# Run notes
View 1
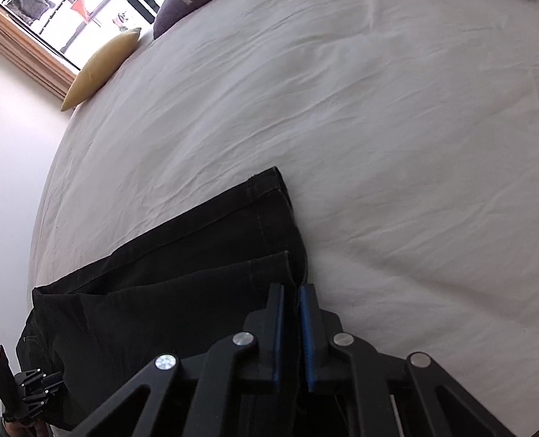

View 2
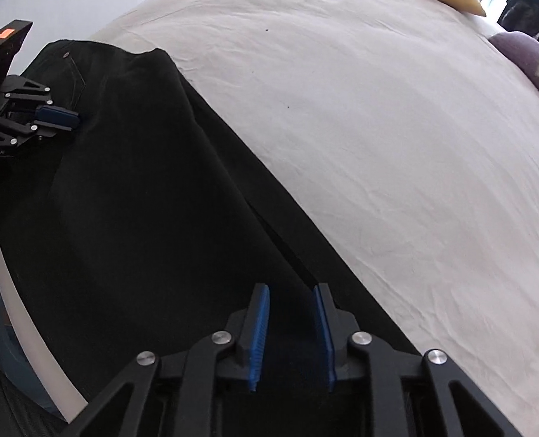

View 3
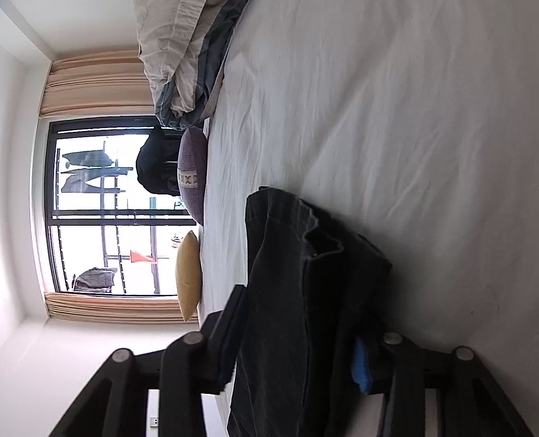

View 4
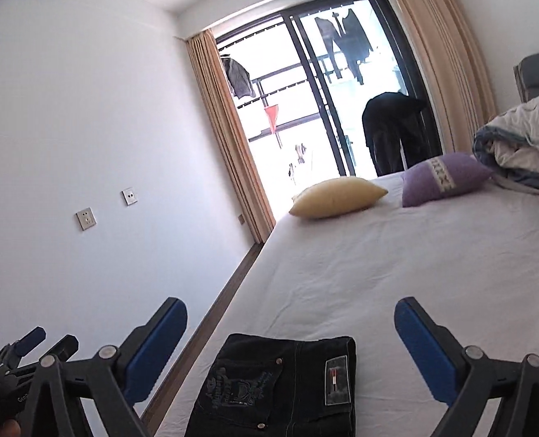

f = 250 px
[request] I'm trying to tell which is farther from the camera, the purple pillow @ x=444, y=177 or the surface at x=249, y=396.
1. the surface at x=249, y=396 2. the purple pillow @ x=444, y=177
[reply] 2.
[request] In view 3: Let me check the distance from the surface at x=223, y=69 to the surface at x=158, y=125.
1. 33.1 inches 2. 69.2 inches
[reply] 2.
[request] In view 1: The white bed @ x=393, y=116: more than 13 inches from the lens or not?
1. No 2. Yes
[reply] 1.
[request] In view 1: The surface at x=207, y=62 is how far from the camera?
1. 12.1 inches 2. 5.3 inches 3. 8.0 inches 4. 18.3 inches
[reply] 1.
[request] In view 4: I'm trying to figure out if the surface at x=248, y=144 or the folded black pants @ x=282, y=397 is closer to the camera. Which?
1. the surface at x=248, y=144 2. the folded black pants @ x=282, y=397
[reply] 2.
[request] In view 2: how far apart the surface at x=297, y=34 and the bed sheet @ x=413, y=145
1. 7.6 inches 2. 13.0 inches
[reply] 1.
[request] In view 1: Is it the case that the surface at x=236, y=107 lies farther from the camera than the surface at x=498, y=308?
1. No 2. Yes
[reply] 2.
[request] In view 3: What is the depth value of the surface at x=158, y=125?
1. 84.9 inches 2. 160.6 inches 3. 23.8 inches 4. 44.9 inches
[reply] 1.
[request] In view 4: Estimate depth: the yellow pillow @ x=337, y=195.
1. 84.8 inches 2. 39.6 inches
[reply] 2.
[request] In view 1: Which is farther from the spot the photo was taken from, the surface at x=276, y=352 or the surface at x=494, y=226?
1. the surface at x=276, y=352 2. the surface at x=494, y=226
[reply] 2.
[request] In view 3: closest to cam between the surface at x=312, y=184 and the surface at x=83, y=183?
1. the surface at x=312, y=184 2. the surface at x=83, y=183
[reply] 1.
